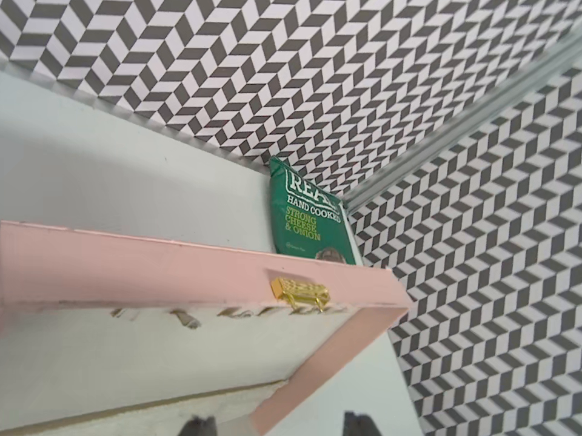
1. Ranking pixel (556, 135) and pixel (441, 191) by distance from the camera, which comes out farther?
Pixel (441, 191) is the more distant one.
2. What is the distance between pixel (317, 237) and pixel (441, 191), measured point to point?
It's about 0.256 metres.
3. Depth reading at pixel (525, 60)?
Pixel (525, 60) sits about 0.702 metres away.
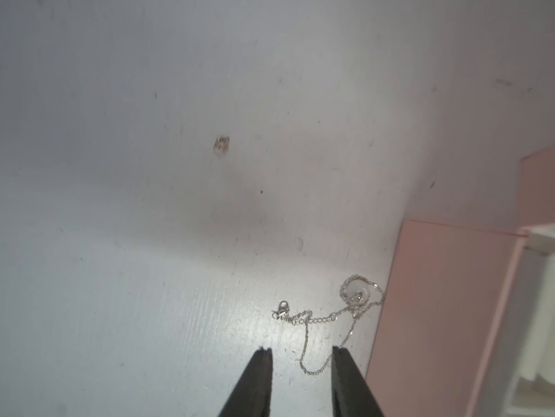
4. Ranking pixel (54, 391) and pixel (531, 299) by distance from the camera, which comes out farther?
Pixel (54, 391) is the more distant one.
5. What is the distance between pixel (219, 200) and pixel (113, 251), measured point to point?
It's about 0.073 metres.
6. Depth reading at pixel (463, 55)?
Pixel (463, 55) sits about 0.160 metres away.
